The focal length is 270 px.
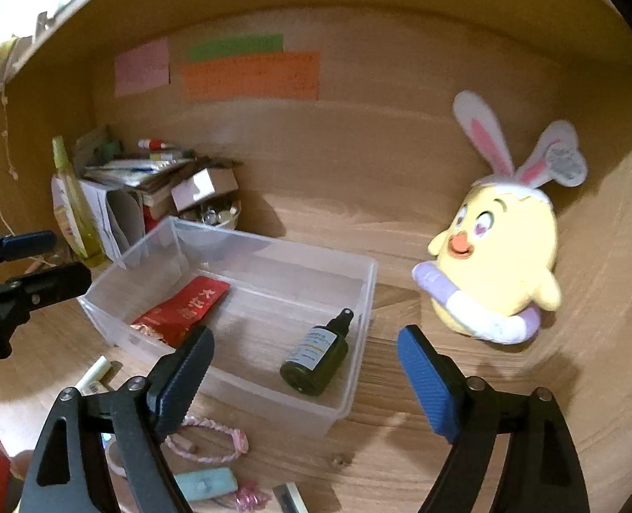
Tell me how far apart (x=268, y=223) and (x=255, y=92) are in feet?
0.665

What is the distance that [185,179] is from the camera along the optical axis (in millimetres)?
321

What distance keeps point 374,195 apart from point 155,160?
31.8 centimetres

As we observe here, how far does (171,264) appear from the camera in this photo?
1.030ft

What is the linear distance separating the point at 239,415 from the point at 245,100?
374mm

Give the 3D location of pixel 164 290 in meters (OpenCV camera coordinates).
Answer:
(-0.193, 0.043, 0.300)

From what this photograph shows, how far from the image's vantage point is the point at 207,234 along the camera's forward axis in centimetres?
29.9

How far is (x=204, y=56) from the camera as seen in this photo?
0.915ft

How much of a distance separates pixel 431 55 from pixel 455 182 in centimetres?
16.8

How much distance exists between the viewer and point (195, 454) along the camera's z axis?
6.23 inches

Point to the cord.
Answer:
(209,440)

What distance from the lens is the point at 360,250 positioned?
15.98 inches

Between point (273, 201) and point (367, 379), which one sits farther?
point (273, 201)

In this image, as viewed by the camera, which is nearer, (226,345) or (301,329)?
(226,345)

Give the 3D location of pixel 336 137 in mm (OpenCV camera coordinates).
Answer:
(28, -154, 320)

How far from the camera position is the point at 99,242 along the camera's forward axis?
33.0 centimetres

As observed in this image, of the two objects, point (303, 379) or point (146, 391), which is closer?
point (146, 391)

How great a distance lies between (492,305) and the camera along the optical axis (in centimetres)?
20.6
